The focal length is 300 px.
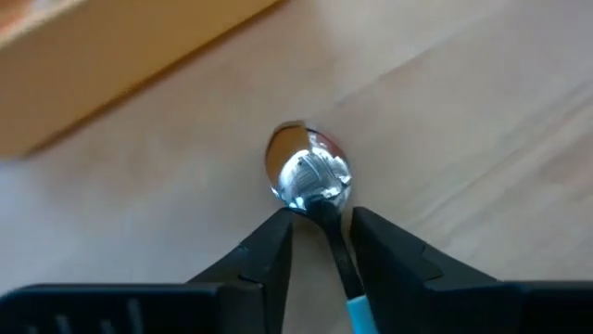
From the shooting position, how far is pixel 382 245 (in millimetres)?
79

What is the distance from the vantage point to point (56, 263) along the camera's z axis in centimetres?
10.6

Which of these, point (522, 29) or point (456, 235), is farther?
point (522, 29)

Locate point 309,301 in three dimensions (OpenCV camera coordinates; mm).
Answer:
(3, 43, 98)

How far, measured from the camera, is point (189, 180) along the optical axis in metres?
0.113

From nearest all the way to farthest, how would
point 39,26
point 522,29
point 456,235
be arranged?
point 39,26 → point 456,235 → point 522,29

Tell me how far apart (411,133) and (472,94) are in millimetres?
30

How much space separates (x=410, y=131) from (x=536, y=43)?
6.8 centimetres

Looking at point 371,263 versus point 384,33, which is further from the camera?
point 384,33

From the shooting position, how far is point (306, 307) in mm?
98

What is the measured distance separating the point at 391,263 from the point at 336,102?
68 mm

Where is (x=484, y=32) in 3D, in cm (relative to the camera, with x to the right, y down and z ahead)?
(7.9, -5.8, 12.6)

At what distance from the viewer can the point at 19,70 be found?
90 millimetres

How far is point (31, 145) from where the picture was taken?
4.63 inches

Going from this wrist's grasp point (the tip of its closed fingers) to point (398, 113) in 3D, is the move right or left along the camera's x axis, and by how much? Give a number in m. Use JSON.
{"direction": "right", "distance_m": 0.029}

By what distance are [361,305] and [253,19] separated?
0.121 meters

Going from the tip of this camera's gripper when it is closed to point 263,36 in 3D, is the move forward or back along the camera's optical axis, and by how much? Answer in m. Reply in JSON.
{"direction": "forward", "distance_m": 0.019}

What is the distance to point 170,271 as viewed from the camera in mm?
104

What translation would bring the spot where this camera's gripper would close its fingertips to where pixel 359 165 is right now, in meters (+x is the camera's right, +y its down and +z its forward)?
(0.013, -0.021, 0.002)

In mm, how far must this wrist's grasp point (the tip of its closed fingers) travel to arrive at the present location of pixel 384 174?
27

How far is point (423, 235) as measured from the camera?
0.343 ft

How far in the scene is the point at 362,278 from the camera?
9.6cm

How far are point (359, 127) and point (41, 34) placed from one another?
0.339 feet

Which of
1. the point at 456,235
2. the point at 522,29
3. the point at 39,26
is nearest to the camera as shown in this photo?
the point at 39,26

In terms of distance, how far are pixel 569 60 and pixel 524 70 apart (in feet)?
0.062

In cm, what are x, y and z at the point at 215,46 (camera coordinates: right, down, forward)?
(-3.6, -5.2, 12.8)

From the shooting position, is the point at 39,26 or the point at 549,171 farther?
the point at 549,171
